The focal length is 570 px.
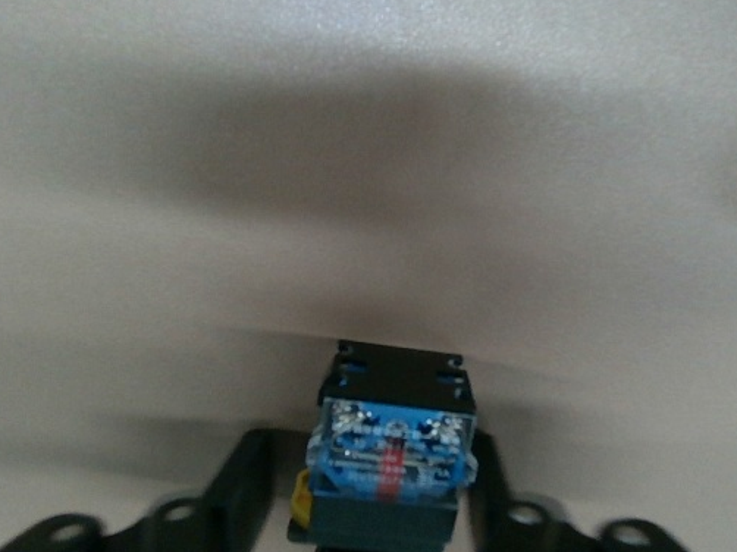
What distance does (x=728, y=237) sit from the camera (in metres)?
0.130

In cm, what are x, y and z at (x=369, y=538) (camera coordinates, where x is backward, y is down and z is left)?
(-12.7, 5.8, 0.0)

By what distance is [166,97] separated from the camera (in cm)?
12.7

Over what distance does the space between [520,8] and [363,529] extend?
0.387ft

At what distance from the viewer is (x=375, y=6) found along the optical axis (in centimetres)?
11.9

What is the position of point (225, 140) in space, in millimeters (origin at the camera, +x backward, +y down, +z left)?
(-130, -31, 32)

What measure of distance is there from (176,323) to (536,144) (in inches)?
3.82

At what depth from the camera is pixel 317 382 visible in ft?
0.487

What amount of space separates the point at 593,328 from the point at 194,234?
10.0cm

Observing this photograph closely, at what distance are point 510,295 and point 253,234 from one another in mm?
64

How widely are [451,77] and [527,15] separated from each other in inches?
0.81

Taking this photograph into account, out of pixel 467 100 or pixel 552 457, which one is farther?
pixel 552 457

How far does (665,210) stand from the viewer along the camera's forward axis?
12.9cm

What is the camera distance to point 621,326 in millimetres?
139

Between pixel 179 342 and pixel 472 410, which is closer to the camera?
pixel 472 410

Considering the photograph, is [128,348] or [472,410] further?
[128,348]

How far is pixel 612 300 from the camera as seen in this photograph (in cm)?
13.7

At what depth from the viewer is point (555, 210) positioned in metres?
0.131

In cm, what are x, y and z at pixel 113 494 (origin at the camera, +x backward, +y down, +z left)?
(-16.3, 6.0, 7.0)

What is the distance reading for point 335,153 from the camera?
12.9cm

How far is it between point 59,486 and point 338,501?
87 mm
